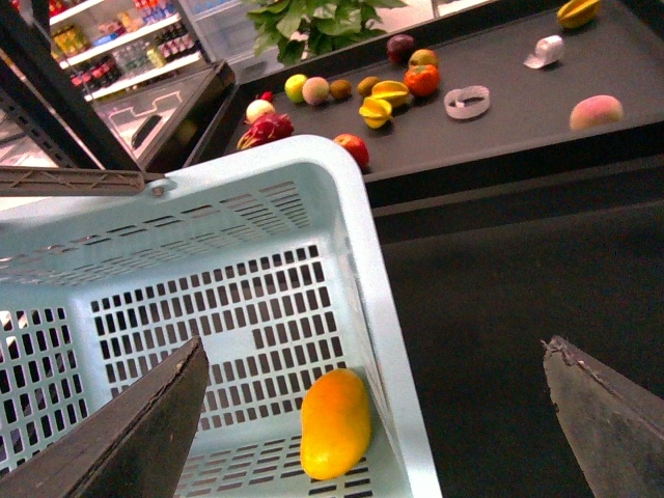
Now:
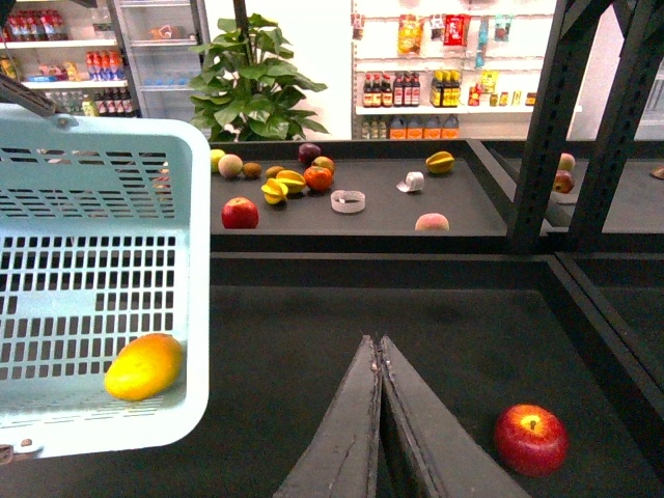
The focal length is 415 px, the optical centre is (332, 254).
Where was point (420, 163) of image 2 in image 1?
[546, 18]
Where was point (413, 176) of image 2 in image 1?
[547, 44]
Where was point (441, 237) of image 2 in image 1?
[615, 132]
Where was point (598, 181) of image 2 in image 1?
out of view
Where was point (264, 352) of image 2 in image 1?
[425, 327]
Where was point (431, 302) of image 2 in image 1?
[620, 227]
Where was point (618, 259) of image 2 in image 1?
out of view
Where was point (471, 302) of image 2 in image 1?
out of view
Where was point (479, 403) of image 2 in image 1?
out of view
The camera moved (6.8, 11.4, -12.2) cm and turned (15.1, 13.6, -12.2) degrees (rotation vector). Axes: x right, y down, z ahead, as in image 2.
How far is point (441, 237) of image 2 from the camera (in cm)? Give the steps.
Match in image 1: (615, 132)
Lens distortion: small
With the camera's turn undone = (615, 132) rotated by (-15.1, -13.6, 12.2) degrees = (490, 296)
Disparity in y = 296 − 237 = 59 px
Pixels from centre = 296 − 254 = 42 px
Depth = (focal length × move down − pixels from centre × move ahead) ÷ disparity = (415 × 11.4 − 42 × (-12.2)) ÷ 59 = (4731 − (-512.4)) ÷ 59 = 5243.4 ÷ 59 = 88.9 cm
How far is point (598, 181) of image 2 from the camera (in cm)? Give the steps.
Match in image 1: out of view, so can't triangulate
Depth ≈ 76.9 cm
